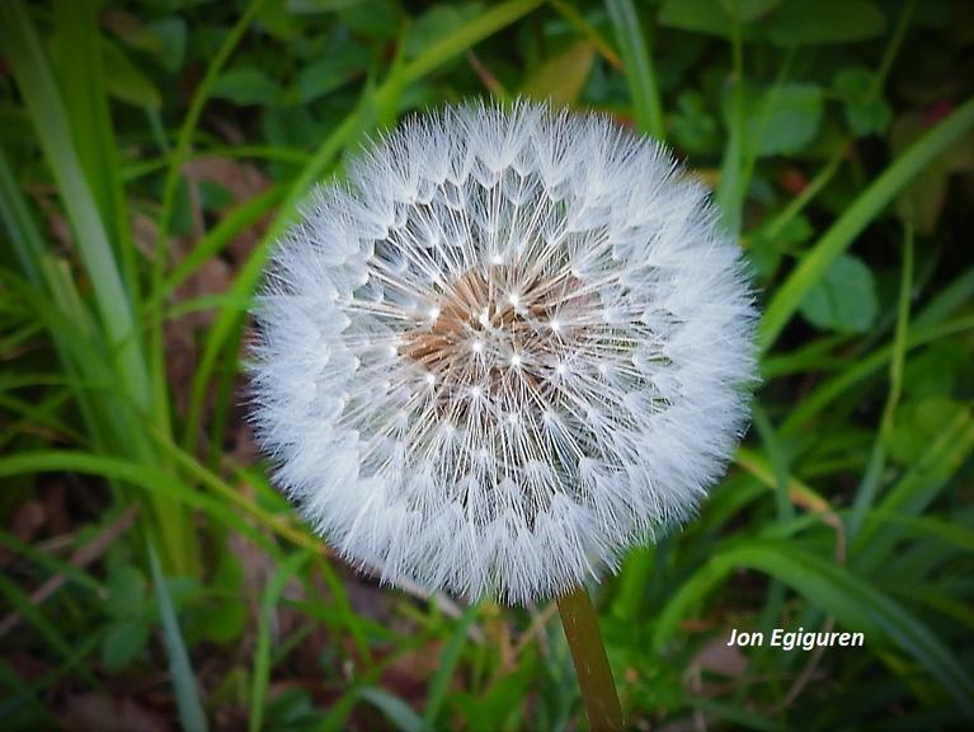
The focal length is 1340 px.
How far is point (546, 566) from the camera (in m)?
0.124
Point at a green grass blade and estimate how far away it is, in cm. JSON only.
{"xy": [892, 398], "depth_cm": 17.6}
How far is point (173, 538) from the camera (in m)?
0.190
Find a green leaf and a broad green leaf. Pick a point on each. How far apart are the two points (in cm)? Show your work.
Green leaf: at (178, 653), depth: about 15.7 cm
Broad green leaf: at (843, 298), depth: about 18.1 cm
Difference in the image plane: about 9.5 cm
Depth difference = 18.1 - 15.7 = 2.4 cm
Distance = sqrt(difference in the image plane^2 + depth difference^2) = sqrt(9.5^2 + 2.4^2) = 9.8 cm
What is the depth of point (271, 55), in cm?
21.7
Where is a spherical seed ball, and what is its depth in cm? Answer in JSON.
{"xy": [503, 351], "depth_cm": 13.0}
